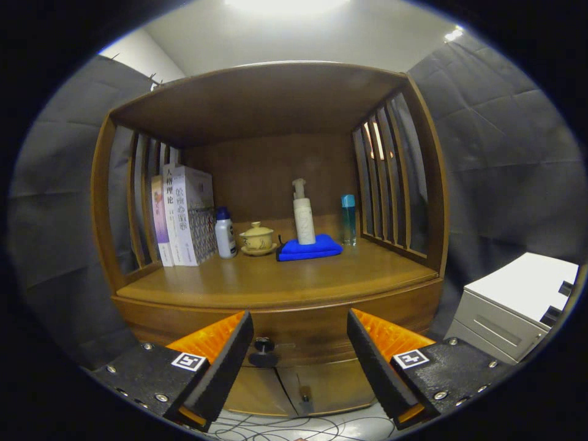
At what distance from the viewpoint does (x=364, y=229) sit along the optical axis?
1.841 feet

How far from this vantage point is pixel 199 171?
46.6 cm

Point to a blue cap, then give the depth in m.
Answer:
(224, 213), 0.455 m

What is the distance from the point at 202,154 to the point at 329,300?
0.574 meters

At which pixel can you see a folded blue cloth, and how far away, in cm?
[309,249], 42.5 cm

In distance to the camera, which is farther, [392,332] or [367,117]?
[367,117]

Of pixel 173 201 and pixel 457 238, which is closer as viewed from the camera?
pixel 173 201

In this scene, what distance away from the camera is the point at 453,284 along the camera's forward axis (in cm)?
79.1

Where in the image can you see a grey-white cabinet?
(512, 306)

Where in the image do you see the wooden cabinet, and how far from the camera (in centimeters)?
[273, 288], 27.9 centimeters

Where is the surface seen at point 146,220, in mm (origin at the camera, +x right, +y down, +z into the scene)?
(-327, -3, 358)

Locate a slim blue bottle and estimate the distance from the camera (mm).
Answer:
[349, 219], 496 mm

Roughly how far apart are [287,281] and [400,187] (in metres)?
0.277

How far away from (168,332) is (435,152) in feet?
1.661

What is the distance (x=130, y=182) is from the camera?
11.72 inches

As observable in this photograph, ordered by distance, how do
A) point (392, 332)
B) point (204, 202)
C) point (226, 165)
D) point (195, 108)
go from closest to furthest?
point (392, 332)
point (195, 108)
point (204, 202)
point (226, 165)

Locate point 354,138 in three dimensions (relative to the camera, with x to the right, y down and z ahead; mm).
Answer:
(180, -284, 538)

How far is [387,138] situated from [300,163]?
27.8cm

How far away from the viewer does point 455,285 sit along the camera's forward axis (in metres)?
0.777

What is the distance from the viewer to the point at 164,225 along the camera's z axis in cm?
39.1

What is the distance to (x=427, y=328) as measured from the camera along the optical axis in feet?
0.745

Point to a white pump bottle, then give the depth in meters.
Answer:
[303,213], 0.493 meters

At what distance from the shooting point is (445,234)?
22.5 cm
